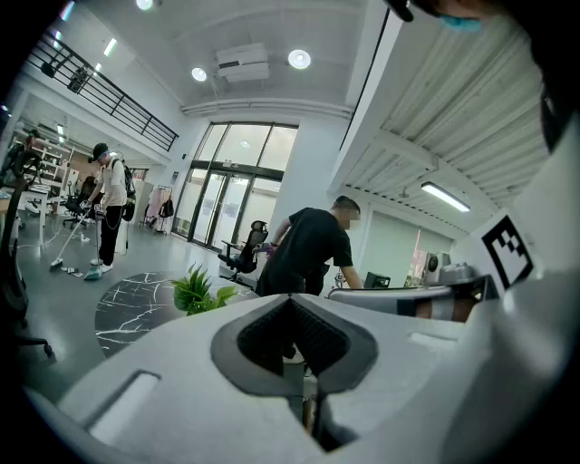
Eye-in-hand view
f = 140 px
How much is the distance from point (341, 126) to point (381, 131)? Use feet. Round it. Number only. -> 9
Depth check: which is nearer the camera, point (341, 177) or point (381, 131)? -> point (381, 131)
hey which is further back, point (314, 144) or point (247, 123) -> point (247, 123)
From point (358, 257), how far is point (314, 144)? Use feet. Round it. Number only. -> 10
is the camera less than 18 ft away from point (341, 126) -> yes
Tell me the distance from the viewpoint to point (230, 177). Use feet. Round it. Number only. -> 13
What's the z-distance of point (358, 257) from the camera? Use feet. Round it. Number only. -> 10
